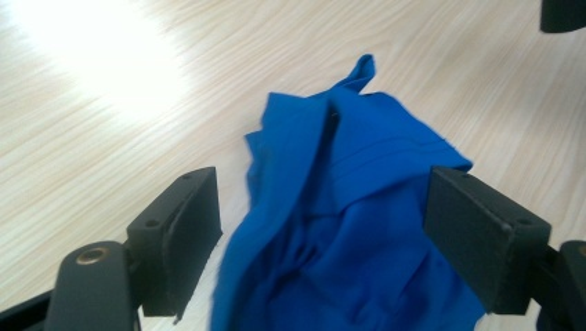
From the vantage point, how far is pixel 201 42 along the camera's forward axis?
0.27 meters

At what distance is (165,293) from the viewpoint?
0.07m

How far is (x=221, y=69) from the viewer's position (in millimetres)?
249

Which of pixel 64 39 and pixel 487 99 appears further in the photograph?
pixel 64 39

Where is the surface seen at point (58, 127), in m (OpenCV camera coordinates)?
(-0.167, -0.027, 0.211)

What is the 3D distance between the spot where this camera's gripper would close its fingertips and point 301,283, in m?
0.06

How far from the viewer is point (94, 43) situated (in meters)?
0.26

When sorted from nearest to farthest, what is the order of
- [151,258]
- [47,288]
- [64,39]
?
[151,258], [47,288], [64,39]

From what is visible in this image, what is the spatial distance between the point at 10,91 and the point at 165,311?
263mm

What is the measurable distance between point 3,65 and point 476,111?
1.254 ft

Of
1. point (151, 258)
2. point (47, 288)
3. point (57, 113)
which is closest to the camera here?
point (151, 258)

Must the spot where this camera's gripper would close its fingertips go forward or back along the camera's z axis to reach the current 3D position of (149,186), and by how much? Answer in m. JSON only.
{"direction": "forward", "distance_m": 0.074}

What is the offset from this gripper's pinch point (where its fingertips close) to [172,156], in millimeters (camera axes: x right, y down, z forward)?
(-91, -14, 87)

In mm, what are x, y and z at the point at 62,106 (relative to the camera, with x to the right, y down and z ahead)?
(-172, -44, 222)

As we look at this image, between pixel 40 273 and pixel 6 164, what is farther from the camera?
pixel 6 164

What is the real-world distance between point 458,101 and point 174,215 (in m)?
0.24

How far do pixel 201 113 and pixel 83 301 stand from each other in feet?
0.61

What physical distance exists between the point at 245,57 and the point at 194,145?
9.9cm

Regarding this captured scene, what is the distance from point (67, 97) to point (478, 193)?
0.27 meters

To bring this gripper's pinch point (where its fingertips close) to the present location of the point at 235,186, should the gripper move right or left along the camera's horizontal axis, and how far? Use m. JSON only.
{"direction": "left", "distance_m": 0.046}

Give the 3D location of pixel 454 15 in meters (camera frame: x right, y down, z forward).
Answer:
(0.164, -0.154, 0.304)

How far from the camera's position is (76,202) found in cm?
18.1

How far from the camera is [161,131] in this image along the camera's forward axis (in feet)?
0.69

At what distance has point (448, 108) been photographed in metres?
0.23

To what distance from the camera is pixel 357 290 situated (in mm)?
141

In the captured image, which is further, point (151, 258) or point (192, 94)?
point (192, 94)

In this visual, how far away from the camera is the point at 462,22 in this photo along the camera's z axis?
0.976 feet
